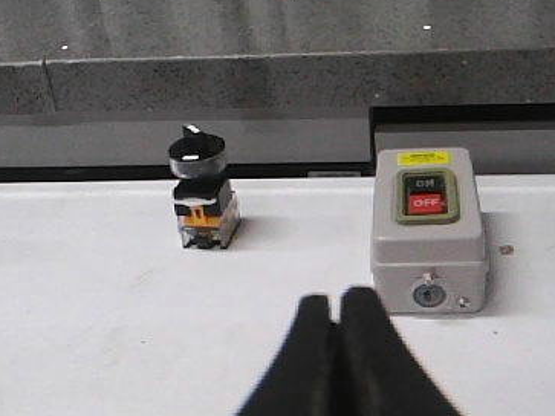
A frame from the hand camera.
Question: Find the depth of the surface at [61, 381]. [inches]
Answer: 15.3 in, roughly.

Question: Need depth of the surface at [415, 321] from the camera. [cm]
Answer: 39.4 cm or so.

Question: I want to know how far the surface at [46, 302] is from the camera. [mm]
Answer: Somewhere near 448 mm.

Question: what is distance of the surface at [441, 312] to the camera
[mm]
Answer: Maybe 396 mm.

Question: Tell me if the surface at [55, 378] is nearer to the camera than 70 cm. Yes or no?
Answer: Yes.

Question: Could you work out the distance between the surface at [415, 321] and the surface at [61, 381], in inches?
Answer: Roughly 7.0 in in a straight line.

